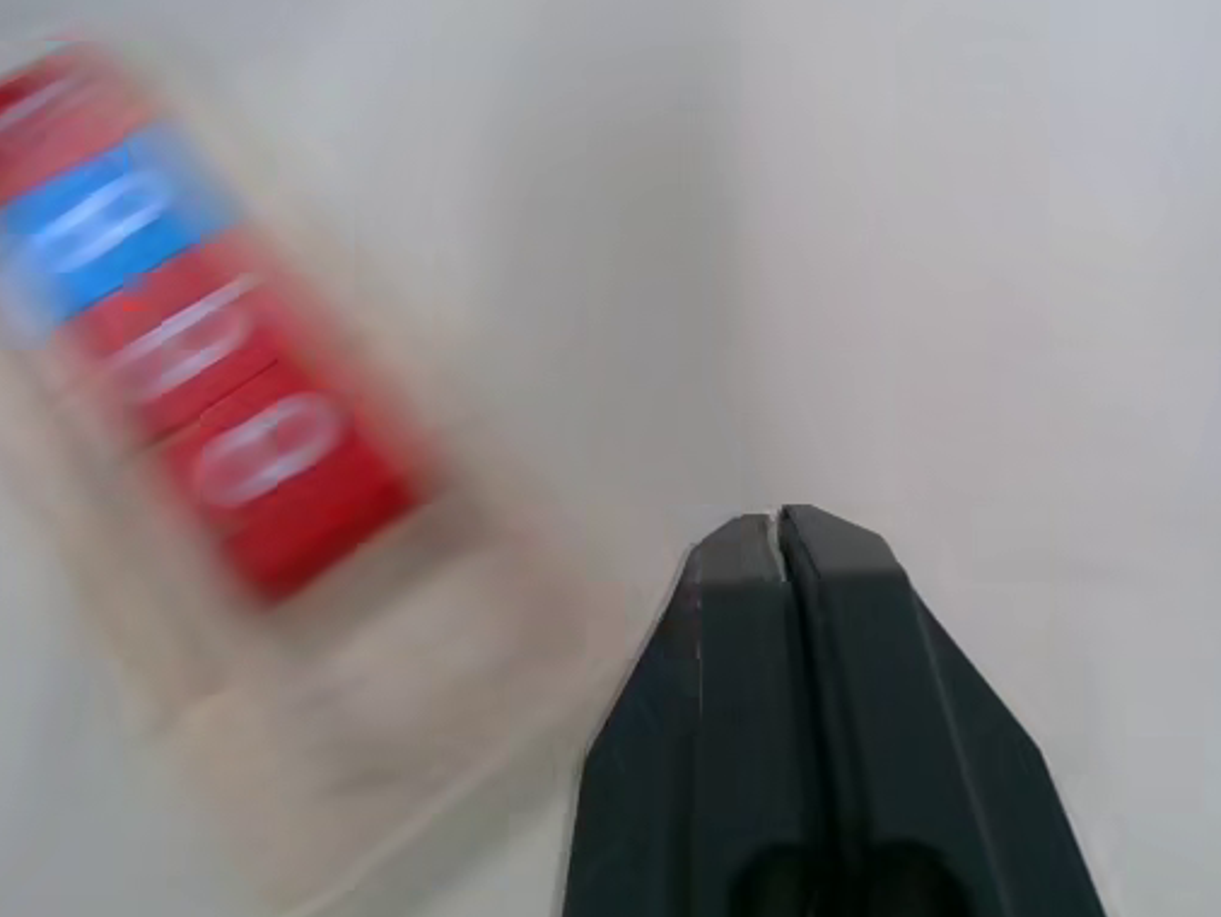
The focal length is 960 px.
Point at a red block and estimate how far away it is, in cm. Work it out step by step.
Pixel: (283, 471)
Endpoints: (211, 530), (362, 421)
Size in the image = sqrt((362 - 211)**2 + (530 - 421)**2) = 186 px
Physical size ~ 3.0 cm
Depth = focal length * physical size / size in the image = 960 * 3.0 / 186 = 15.5 cm
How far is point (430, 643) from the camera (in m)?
0.150
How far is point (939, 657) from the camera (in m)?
0.071
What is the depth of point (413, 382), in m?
0.169
